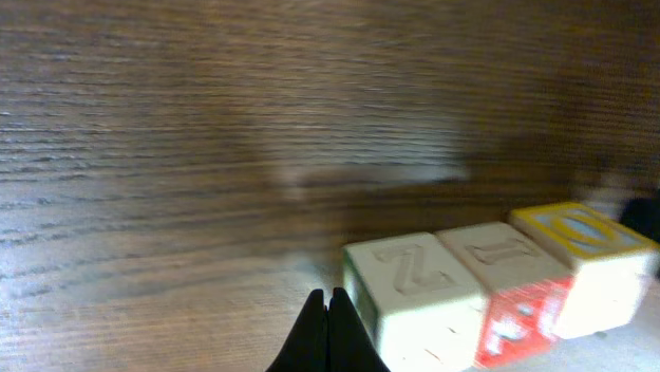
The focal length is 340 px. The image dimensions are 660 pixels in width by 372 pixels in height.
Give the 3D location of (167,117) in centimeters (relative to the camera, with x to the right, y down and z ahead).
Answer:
(-3.8, -1.6, 8.0)

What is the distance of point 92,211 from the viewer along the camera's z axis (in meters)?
0.084

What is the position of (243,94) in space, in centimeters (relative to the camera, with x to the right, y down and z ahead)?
(-2.1, -2.2, 8.3)

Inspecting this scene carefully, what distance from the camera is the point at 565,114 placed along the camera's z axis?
0.111 m

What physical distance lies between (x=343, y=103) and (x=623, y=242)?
0.318ft

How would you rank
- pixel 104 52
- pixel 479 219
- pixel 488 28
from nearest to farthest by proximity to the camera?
pixel 104 52 → pixel 488 28 → pixel 479 219

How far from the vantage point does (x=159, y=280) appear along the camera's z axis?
0.318 feet

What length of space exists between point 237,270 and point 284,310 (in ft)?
0.077

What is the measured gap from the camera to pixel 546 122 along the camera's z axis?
11.0cm

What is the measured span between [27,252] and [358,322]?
83 millimetres

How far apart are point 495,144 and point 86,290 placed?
0.127 meters

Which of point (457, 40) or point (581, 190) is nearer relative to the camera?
point (457, 40)

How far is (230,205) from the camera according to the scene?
0.306 ft

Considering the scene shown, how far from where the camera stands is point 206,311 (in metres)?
0.105

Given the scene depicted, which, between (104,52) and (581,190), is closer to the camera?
(104,52)

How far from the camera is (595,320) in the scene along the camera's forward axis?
107 millimetres

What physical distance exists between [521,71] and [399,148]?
0.140ft

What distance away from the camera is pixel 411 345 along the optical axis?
88 mm

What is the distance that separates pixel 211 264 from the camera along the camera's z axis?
0.099 m

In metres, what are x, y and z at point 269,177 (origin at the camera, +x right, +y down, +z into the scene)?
(-0.016, -0.002, 0.093)

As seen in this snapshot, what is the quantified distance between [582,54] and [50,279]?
0.537ft

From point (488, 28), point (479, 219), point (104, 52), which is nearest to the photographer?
point (104, 52)

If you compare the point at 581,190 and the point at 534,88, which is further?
the point at 581,190
